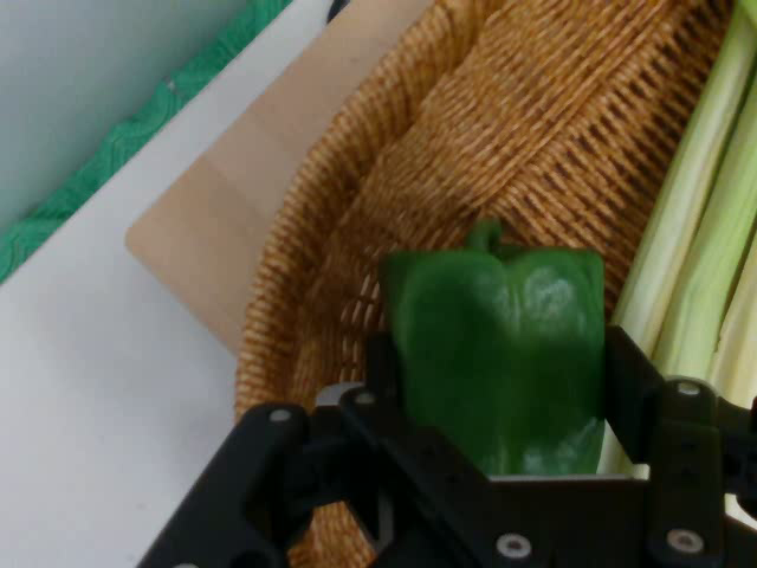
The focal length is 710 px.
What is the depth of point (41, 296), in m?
0.29
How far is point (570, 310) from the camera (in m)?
0.18
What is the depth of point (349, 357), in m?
0.24
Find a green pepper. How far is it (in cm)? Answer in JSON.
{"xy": [498, 324], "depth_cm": 17.7}
